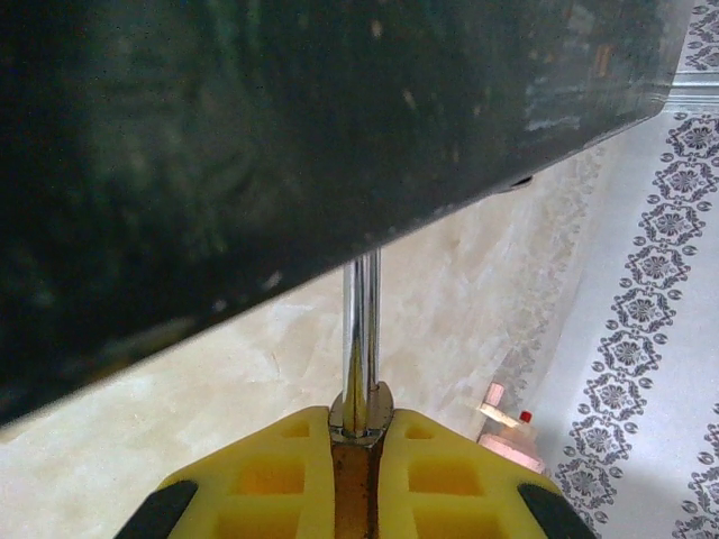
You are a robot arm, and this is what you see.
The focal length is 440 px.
The estimated depth of the surface at (425,411) from the camera is 275 mm.
The estimated depth of the surface at (683,385) from the camera is 537 mm.
The estimated depth of the surface at (366,436) from the camera is 80 mm.
The estimated depth of the surface at (402,310) from the camera is 219 mm.
The estimated depth of the surface at (381,472) from the camera is 70 mm.
The estimated depth of the surface at (436,489) from the camera is 73 mm.
The surface at (436,489) lies at a distance from the surface at (366,436) of about 15 mm.
Relative to the camera, the surface at (685,246) sits at a depth of 564 mm.
